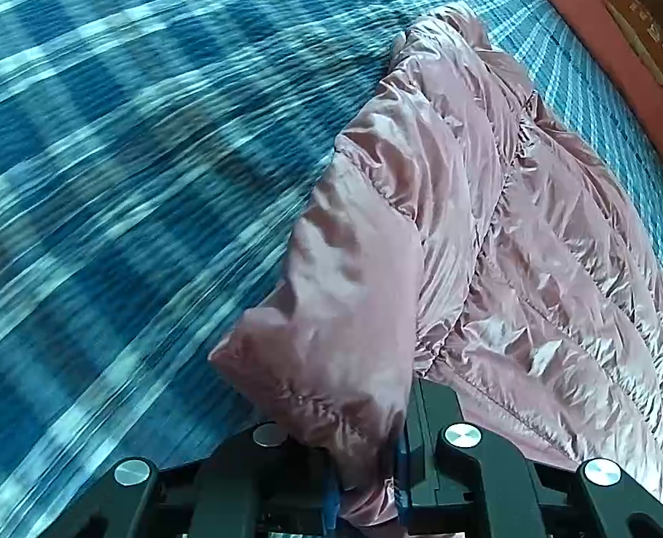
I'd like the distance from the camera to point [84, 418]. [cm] approximately 9.7 centimetres
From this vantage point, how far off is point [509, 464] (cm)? approximately 6.7 centimetres
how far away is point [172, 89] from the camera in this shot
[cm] approximately 14.5 centimetres
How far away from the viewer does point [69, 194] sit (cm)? approximately 11.2 centimetres
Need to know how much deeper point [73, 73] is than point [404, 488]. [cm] approximately 5.2 centimetres
